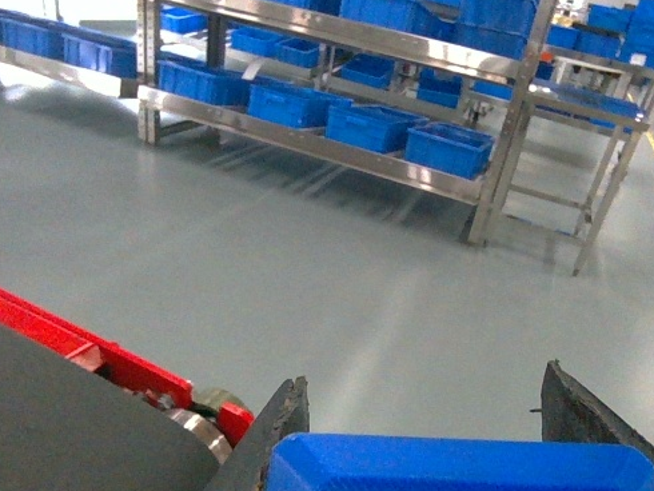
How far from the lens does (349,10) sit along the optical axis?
8.013 ft

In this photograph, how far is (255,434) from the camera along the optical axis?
0.079 meters

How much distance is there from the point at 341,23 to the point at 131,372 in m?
2.236

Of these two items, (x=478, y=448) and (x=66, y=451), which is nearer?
(x=478, y=448)

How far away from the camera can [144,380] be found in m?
0.471

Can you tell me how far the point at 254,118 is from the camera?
2.795m

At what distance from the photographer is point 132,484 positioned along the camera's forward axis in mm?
382

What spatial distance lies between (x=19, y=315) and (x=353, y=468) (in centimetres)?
53.4

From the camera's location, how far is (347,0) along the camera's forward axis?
95.73 inches

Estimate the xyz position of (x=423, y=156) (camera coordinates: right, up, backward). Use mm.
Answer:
(454, 415, -2532)

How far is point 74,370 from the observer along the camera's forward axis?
0.457 metres

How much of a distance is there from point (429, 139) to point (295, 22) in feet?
2.598

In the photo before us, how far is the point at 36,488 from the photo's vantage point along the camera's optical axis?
0.358 m

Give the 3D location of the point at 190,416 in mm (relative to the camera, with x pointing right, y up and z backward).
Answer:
(-111, -140, -445)

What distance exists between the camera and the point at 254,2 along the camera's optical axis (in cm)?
254.1

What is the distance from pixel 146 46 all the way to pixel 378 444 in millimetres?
3162

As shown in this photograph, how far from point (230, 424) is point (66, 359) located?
0.149 meters

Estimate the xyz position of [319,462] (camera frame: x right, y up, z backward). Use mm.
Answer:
(-1, -26, -64)

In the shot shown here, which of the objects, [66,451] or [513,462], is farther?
[66,451]

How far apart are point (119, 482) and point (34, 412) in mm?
90
